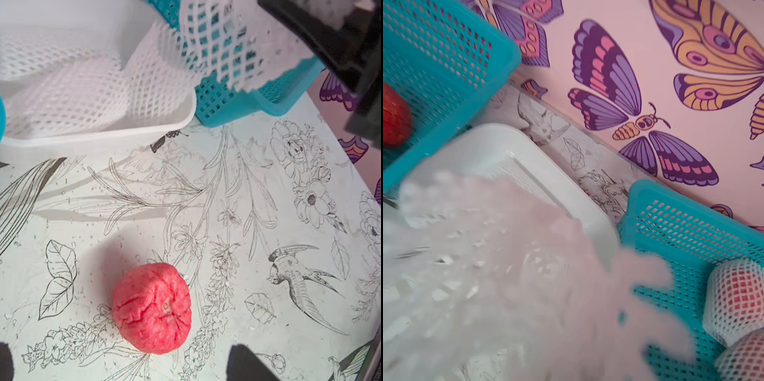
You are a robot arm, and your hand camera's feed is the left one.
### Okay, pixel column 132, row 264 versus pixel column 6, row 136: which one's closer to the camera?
pixel column 6, row 136

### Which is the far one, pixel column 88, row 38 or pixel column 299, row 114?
pixel column 299, row 114

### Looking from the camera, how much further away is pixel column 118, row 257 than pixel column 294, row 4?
around 10.7 cm

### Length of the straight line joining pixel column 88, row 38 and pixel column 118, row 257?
around 22.8 cm

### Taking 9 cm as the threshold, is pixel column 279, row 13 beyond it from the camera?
yes

